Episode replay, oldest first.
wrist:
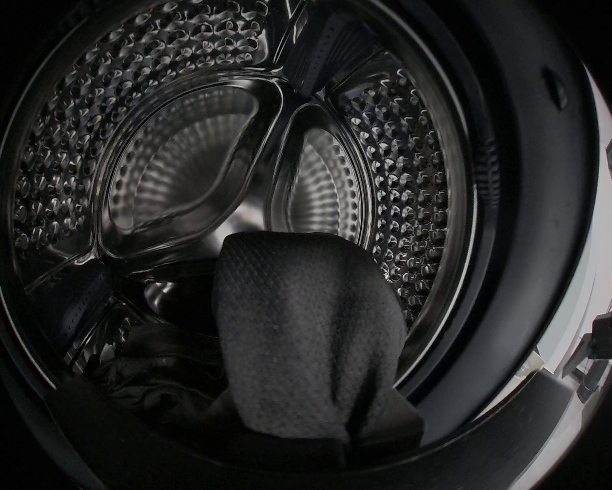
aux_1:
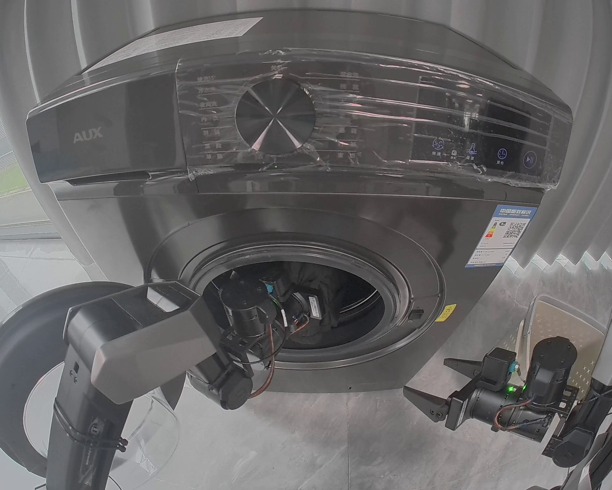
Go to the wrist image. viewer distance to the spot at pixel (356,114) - 220 millimeters
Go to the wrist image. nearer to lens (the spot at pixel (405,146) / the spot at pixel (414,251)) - the spot at pixel (405,146)
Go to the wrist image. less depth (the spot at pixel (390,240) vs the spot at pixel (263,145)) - the spot at pixel (263,145)
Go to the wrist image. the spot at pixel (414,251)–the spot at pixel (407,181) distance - 116 millimeters
